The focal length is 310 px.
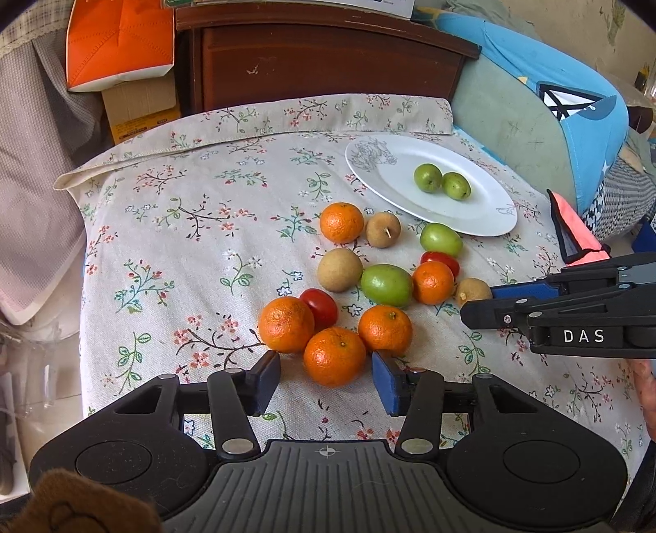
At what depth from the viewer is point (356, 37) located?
1.047 feet

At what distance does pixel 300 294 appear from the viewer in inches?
7.92

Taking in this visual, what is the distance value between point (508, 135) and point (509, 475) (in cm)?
54.2

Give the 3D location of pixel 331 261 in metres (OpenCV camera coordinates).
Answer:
(0.001, -0.014, 0.194)

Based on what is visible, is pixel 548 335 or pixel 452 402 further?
pixel 548 335

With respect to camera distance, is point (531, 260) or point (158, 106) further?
point (158, 106)

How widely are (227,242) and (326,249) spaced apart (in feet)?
0.249

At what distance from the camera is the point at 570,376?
7.18 inches

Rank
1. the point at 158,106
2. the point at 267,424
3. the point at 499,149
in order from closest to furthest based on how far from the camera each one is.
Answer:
the point at 267,424, the point at 158,106, the point at 499,149

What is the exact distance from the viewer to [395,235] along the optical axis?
0.228 m

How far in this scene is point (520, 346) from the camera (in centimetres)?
19.4

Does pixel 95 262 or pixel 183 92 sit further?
pixel 183 92

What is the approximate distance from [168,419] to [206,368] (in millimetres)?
97

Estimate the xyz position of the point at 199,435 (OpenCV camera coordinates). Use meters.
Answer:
(-0.067, 0.079, 0.135)

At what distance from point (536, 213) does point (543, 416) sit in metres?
0.376

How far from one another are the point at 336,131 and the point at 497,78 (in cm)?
31.8

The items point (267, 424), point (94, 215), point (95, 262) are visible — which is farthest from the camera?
point (94, 215)

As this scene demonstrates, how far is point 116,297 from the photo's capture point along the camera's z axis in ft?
0.585

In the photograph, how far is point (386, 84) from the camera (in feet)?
1.318

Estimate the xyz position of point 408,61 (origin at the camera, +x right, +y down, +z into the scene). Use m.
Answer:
(0.127, -0.352, 0.379)

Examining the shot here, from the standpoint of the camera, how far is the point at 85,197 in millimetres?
285

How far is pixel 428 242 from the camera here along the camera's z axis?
230mm

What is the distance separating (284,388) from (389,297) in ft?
0.274
